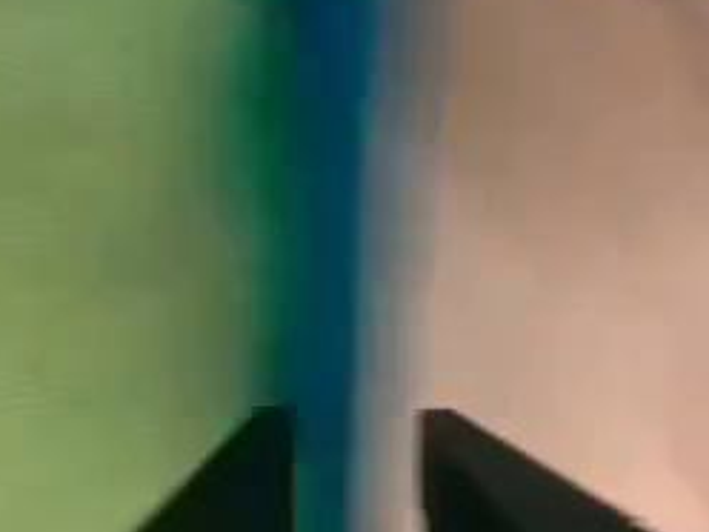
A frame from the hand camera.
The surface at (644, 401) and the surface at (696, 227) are 29 millimeters apart.
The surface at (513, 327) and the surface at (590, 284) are 13 millimeters apart.
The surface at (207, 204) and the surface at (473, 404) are 52 millimeters apart.
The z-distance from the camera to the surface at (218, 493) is 79 millimeters.
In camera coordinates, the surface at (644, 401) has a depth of 148 millimeters.
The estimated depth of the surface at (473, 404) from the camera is 148 millimeters.
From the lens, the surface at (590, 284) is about 142 millimeters away.
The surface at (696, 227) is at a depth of 139 millimeters.
